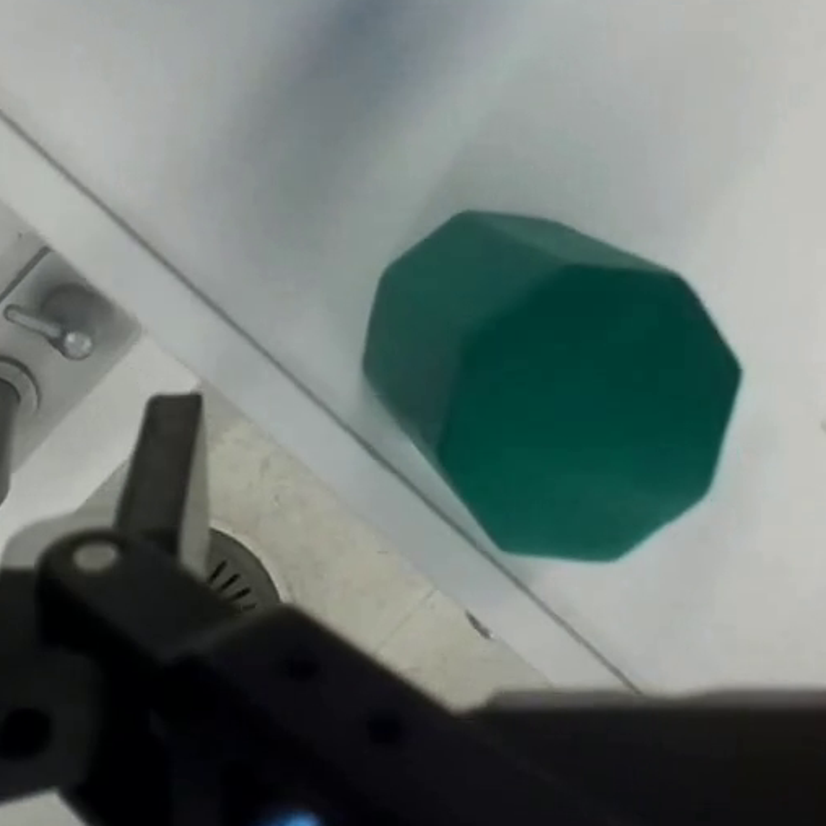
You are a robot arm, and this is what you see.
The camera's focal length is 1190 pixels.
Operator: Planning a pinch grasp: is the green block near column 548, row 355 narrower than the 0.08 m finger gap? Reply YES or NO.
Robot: YES
